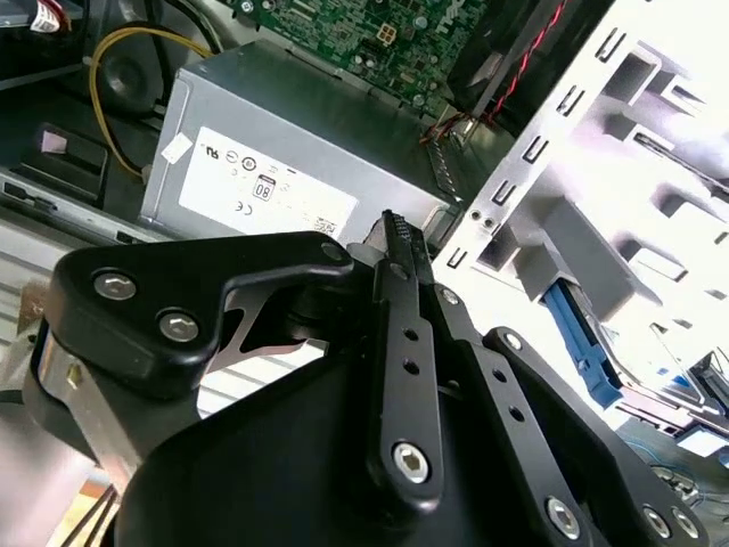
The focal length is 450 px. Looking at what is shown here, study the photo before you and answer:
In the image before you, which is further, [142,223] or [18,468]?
[18,468]

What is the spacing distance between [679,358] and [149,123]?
54.7cm

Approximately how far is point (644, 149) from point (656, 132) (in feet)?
0.060

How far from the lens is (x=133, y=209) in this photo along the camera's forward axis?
0.238 m

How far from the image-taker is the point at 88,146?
0.213 m

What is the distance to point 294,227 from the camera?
224 millimetres

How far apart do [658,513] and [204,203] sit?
8.07 inches

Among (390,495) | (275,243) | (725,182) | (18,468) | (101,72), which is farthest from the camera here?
(18,468)

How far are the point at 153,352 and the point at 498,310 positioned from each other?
15.94 inches

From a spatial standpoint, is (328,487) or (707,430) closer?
(328,487)

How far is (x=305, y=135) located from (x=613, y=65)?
124 millimetres

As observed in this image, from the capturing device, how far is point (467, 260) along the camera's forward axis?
215 millimetres

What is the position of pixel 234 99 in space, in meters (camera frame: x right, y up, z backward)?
(-0.055, 0.073, -0.193)

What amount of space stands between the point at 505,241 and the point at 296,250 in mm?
286

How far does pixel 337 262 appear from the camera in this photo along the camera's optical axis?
114 mm

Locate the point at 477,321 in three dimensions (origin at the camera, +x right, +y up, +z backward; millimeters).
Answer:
(113, -51, -446)

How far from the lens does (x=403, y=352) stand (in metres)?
0.089

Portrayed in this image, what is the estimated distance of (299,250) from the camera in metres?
0.111

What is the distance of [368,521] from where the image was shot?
0.204 ft

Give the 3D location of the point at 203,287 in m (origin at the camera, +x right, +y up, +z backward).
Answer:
(-0.030, -0.003, -0.086)

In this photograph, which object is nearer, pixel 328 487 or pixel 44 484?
pixel 328 487

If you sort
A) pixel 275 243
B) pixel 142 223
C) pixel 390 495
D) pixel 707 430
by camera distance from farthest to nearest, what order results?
pixel 707 430 → pixel 142 223 → pixel 275 243 → pixel 390 495

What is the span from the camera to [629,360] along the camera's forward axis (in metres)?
0.303
